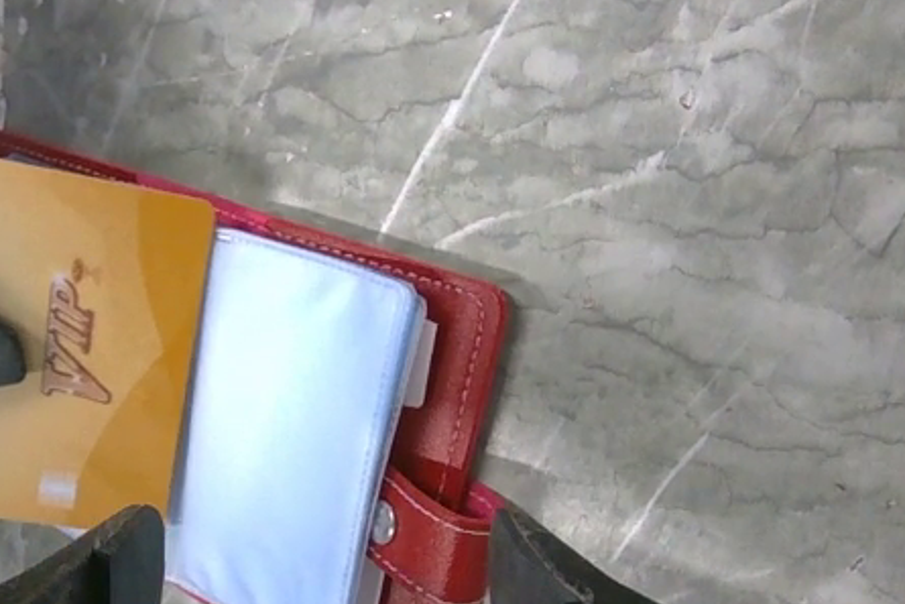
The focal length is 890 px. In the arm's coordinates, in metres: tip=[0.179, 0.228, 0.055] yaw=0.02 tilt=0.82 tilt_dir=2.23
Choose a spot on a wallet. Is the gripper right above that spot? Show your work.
Wallet: pixel (434, 505)
Going straight down, the gripper lands at: (438, 469)
Gap right in the picture ≈ 0.002 m
Gap up in the picture ≈ -0.006 m
Picture right, in the arm's axes = (cos(yaw), sin(yaw)) = (cos(0.02), sin(0.02)) = (1.000, 0.020)
Picture up, in the arm's axes = (-sin(yaw), cos(yaw)) = (-0.020, 1.000)
Move = gap right × picture right + gap up × picture up = 0.002 × (1.000, 0.020) + (-0.006) × (-0.020, 1.000) = (0.002, -0.006) m
Target = tip + move = (0.179, 0.228) + (0.002, -0.006) = (0.181, 0.222) m
Distance to move = √(0.002² + (-0.006)²) = 0.006 m
Lined up (within 0.02 m)? 0.006 < 0.02, so yes
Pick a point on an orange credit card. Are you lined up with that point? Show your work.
Orange credit card: pixel (80, 251)
Going straight down, the gripper lands at: (438, 469)
Gap right in the picture ≈ -0.075 m
Gap up in the picture ≈ 0.044 m
Picture right, in the arm's axes = (cos(yaw), sin(yaw)) = (cos(0.02), sin(0.02)) = (1.000, 0.020)
Picture up, in the arm's axes = (-sin(yaw), cos(yaw)) = (-0.020, 1.000)
Move = gap right × picture right + gap up × picture up = -0.075 × (1.000, 0.020) + 0.044 × (-0.020, 1.000) = (-0.076, 0.042) m
Target = tip + move = (0.179, 0.228) + (-0.076, 0.042) = (0.103, 0.270) m
Distance to move = √((-0.076)² + 0.042²) = 0.087 m
Lined up (within 0.02 m)? 0.087 ≥ 0.02, so no
